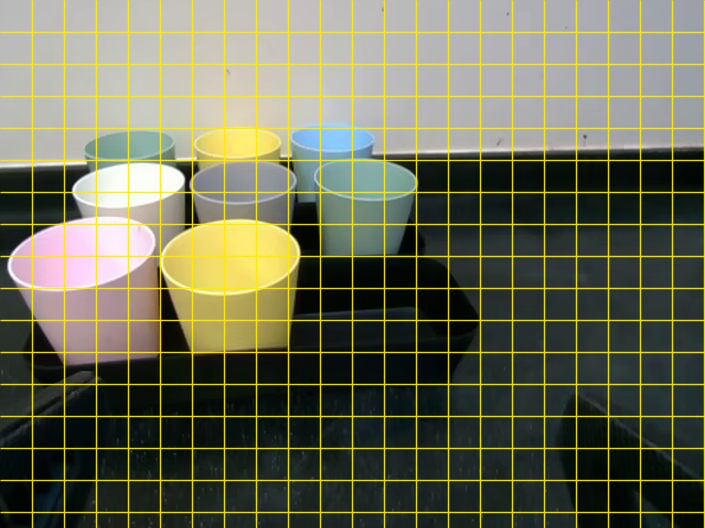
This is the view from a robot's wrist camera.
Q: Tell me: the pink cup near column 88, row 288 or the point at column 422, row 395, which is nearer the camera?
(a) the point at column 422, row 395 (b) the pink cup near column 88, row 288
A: b
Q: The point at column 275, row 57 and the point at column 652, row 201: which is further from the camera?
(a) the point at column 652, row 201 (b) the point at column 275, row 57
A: a
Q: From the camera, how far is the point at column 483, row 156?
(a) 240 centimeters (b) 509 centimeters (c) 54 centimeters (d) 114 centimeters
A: c
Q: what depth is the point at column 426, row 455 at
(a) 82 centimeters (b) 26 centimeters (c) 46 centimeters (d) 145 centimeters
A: b
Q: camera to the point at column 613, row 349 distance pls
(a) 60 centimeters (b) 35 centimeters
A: b
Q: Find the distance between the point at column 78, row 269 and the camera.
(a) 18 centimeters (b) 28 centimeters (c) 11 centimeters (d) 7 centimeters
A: b
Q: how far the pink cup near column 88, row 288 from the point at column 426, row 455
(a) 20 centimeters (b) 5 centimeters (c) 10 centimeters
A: a
